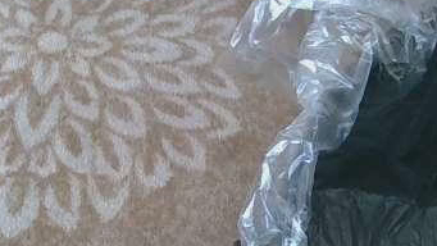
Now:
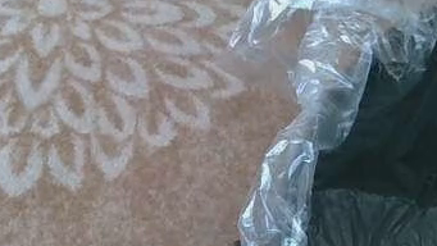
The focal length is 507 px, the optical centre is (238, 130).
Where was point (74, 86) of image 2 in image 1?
[73, 125]
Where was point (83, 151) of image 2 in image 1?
[80, 192]
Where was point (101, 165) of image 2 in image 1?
[97, 206]
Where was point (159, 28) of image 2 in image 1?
[158, 66]
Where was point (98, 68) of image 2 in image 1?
[96, 106]
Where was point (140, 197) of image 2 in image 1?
[134, 240]
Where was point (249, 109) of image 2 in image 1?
[245, 150]
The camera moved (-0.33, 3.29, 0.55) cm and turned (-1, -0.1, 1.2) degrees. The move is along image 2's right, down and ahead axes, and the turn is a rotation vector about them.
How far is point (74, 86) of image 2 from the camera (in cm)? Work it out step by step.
Match in image 1: (73, 125)
Lens distortion: small
With the camera's turn undone = (73, 125) rotated by (1, 0.1, -1.2) degrees = (74, 120)
Disparity in y = 120 - 86 = 34 px
Pixels from centre = 120 - 130 = -10 px
Depth = (focal length * move down - pixels from centre * move ahead) / disparity = (507 * 3.29 - (-10) * 0.55) / 34 = (1668.03 - (-5.5)) / 34 = 1673.53 / 34 = 49.2 cm
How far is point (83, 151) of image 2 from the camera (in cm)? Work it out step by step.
Match in image 1: (80, 192)
Lens distortion: small
With the camera's turn undone = (80, 192) rotated by (1, 0.1, -1.2) degrees = (83, 186)
Disparity in y = 186 - 151 = 35 px
Pixels from centre = 186 - 130 = 56 px
Depth = (focal length * move down - pixels from centre * move ahead) / disparity = (507 * 3.29 - 56 * 0.55) / 35 = (1668.03 - 30.8) / 35 = 1637.23 / 35 = 46.8 cm
